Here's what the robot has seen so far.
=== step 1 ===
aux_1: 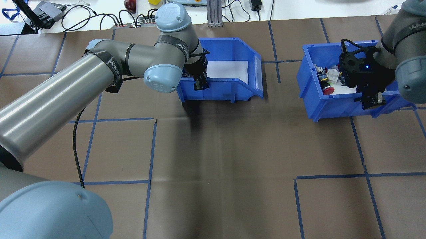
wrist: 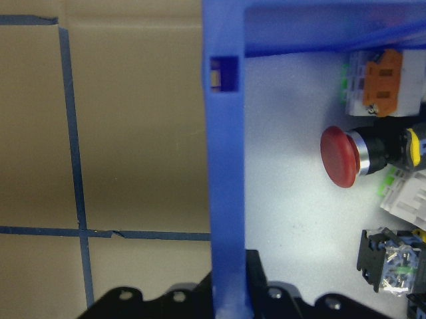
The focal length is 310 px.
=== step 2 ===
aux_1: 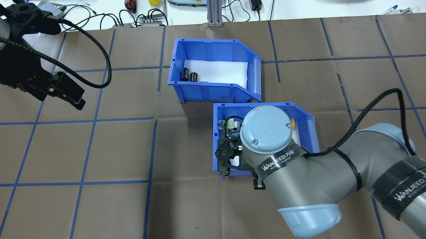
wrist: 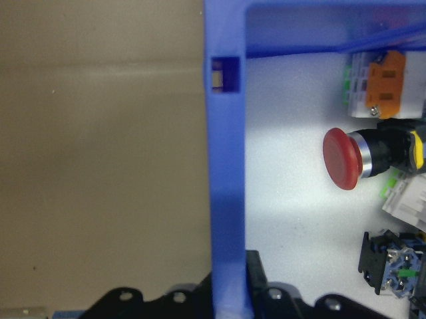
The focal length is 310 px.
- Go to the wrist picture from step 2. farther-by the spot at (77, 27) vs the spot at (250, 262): 3.5 in
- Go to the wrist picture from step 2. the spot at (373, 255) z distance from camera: 10.5 in
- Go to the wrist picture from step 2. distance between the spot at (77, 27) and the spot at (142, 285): 9.0 in
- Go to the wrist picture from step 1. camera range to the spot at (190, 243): 14.3 in
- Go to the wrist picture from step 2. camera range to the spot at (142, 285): 11.4 in
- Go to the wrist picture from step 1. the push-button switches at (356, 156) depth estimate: 9.0 in
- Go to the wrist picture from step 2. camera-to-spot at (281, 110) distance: 9.7 in
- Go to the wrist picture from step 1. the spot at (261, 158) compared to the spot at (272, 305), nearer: the spot at (272, 305)
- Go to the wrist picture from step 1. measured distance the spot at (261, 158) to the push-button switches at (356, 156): 3.1 in
